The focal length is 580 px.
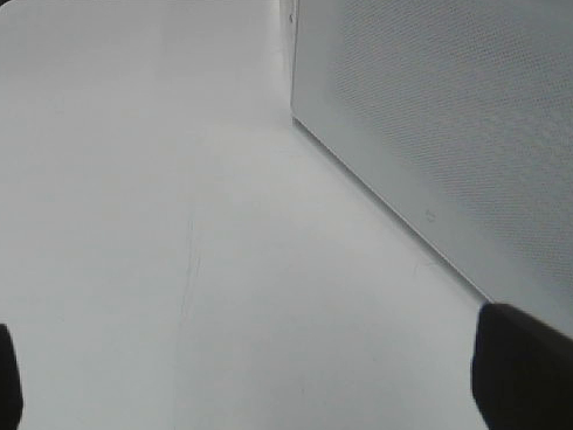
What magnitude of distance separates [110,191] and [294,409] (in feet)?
0.80

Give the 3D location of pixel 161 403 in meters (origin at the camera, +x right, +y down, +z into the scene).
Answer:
(-0.080, 0.122, 0.370)

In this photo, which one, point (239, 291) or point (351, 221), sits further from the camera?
point (351, 221)

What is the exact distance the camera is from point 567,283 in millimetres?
347

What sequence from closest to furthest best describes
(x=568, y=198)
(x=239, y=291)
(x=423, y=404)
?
(x=568, y=198) < (x=423, y=404) < (x=239, y=291)

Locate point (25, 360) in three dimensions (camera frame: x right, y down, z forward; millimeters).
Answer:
(-178, 99, 386)

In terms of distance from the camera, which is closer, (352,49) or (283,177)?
(352,49)

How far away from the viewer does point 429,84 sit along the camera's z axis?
14.80 inches

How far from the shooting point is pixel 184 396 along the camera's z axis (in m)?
0.37

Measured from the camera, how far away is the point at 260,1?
68.6 centimetres

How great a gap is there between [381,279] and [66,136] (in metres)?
0.32

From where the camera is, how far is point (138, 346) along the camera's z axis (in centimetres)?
39.5

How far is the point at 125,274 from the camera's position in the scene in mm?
433

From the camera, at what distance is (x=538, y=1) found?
0.957 ft

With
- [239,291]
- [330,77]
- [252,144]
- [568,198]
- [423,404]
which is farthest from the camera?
[252,144]

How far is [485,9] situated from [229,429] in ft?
0.94

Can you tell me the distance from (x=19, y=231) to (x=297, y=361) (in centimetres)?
24.8

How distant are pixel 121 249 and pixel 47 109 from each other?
7.85 inches

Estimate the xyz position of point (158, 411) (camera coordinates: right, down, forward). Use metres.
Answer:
(-0.082, 0.126, 0.366)

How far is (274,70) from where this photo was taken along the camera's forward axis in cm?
60.0

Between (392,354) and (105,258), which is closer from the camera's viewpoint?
(392,354)

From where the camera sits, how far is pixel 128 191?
48.9 cm

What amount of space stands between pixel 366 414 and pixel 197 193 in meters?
0.23
